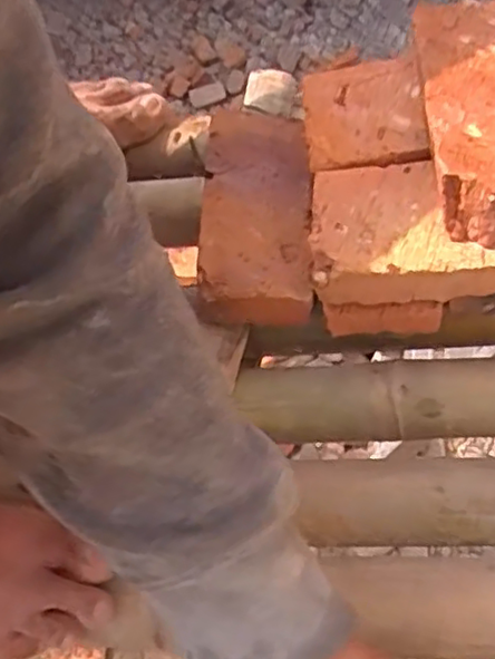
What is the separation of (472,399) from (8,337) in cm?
30.2

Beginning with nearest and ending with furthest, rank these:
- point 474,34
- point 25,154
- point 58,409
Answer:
point 25,154 < point 58,409 < point 474,34

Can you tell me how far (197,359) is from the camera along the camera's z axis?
0.304 metres

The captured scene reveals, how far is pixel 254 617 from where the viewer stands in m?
0.309

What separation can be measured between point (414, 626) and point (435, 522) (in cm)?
6.6

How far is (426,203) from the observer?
0.435m

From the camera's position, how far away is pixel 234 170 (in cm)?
50.6

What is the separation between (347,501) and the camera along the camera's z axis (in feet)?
1.505

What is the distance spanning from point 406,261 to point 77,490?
227mm

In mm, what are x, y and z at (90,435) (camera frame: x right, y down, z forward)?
(-60, 42, 287)

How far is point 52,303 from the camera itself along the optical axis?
273mm

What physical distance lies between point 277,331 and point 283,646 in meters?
0.263

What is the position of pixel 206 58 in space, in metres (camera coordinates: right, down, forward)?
(-0.134, -0.987, 2.754)

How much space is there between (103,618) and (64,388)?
0.229 m

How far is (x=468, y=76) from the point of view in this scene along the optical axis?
40.8 centimetres

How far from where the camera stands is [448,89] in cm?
40.7

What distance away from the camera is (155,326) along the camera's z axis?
292 mm

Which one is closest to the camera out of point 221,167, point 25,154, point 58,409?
point 25,154

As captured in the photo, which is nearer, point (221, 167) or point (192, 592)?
point (192, 592)

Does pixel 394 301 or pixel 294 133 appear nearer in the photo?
pixel 394 301

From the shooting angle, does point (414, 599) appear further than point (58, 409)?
Yes

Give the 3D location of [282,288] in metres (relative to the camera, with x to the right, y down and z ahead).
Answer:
(0.024, -0.026, 0.471)

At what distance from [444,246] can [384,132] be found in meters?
0.089
